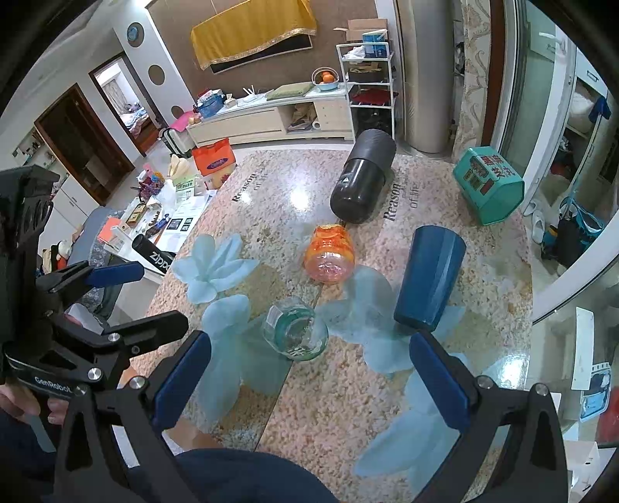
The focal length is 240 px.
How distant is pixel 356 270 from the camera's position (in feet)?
1.088

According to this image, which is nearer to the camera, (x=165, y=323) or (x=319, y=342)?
(x=165, y=323)

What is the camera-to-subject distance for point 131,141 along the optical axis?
2.909m

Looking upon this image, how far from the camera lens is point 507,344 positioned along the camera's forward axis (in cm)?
22.1

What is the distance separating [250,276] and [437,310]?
0.900 feet

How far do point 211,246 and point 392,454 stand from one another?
1.461 feet

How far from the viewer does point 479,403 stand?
54 millimetres

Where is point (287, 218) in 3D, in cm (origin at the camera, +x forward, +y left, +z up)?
(41.3, 4.2, 7.9)

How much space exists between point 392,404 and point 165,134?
3.008 metres

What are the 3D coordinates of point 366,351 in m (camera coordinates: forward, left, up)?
(0.274, -0.067, -0.109)

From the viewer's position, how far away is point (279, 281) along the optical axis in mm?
352

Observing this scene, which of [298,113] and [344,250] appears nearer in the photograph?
[344,250]

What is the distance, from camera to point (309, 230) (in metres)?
0.387

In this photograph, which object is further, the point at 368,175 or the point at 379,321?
the point at 368,175

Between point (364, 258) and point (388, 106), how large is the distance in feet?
4.773

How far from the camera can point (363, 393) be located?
0.248 metres

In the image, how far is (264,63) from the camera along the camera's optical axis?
145.5cm

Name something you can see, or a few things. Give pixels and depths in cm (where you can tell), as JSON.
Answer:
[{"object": "orange cup", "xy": [329, 254], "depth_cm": 28.1}, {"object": "clear glass", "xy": [295, 329]}]
